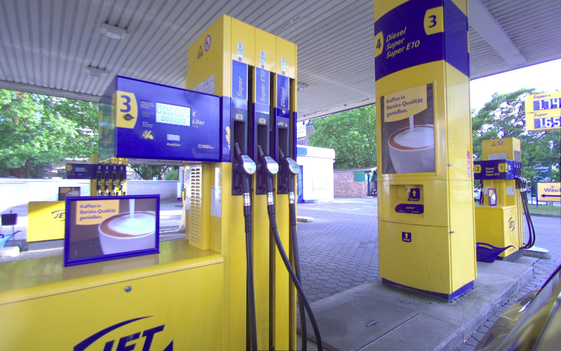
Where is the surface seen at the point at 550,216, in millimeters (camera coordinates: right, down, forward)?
(13970, 2167, 14775)

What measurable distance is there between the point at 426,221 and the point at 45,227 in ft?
41.8

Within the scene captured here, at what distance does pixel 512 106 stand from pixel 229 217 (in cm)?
2584

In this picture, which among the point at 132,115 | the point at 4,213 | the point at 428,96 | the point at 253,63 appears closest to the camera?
the point at 132,115

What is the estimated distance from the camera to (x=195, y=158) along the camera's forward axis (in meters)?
1.54

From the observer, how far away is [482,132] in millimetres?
23897

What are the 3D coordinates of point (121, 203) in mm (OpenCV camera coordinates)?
(-4191, 810, 7822)

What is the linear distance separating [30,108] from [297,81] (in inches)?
1421

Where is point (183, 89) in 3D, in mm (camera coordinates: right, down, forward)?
(-420, -355, 1306)

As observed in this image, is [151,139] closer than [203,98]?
Yes

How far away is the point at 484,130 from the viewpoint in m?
25.6

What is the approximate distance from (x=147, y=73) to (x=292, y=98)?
3.34ft

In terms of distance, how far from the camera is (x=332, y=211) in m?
16.5

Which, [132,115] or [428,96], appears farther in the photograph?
[428,96]

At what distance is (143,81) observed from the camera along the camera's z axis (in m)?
1.38

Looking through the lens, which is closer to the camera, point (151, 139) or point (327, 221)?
point (151, 139)

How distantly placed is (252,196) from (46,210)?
14.2 meters

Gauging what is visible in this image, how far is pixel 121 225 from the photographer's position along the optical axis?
306 inches

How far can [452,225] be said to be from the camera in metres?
11.2

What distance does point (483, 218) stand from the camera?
5.30m

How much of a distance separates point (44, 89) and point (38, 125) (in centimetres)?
2460

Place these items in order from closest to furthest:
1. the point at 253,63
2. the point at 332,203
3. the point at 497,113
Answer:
the point at 253,63, the point at 332,203, the point at 497,113

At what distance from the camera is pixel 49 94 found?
10473 mm
